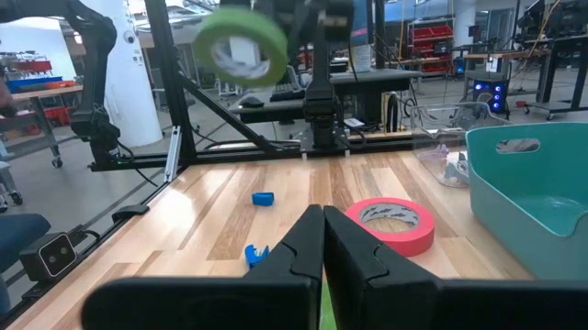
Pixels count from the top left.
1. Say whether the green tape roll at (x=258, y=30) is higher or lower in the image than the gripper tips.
higher
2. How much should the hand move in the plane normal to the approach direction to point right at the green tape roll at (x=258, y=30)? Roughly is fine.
6 cm left, 8 cm up
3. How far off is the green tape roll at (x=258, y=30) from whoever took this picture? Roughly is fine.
about 38 cm
